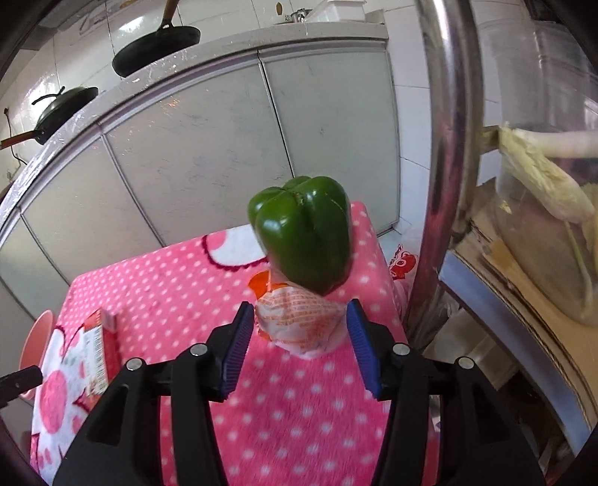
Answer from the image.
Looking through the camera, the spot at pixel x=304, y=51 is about 39.5 centimeters away.
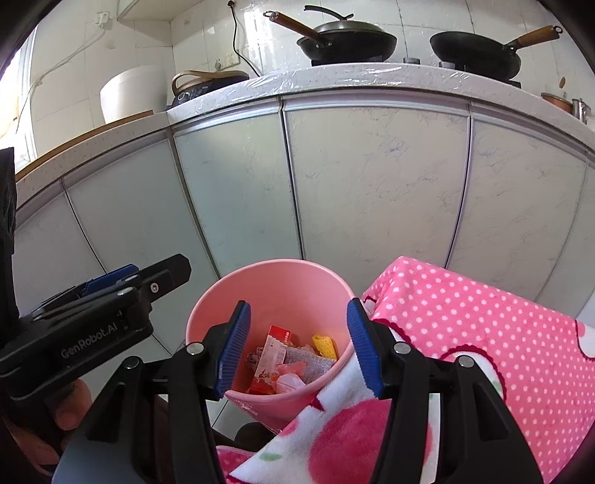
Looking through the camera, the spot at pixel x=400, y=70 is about 28.6 centimeters away.
